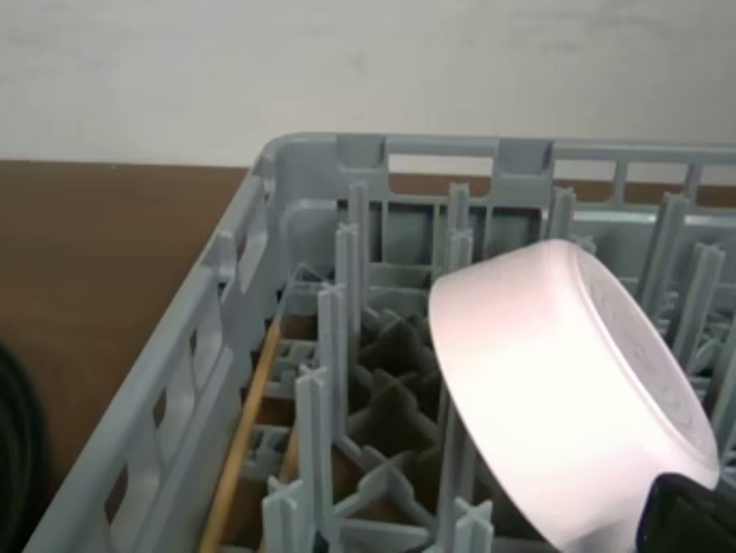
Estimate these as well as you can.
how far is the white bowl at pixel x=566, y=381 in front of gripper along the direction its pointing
0.105 metres
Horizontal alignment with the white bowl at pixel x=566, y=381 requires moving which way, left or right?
right
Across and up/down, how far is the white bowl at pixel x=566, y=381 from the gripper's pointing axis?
right 0.082 metres and down 0.053 metres
